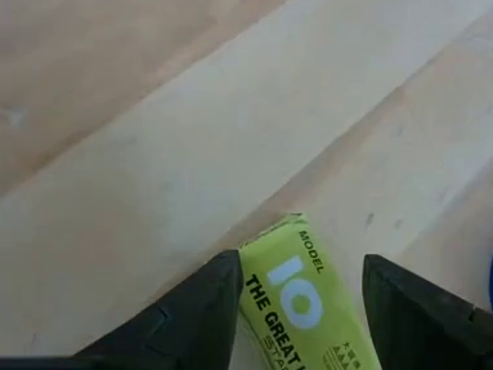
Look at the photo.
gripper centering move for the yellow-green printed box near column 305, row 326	right: 0.1 inches, down: 0.6 inches
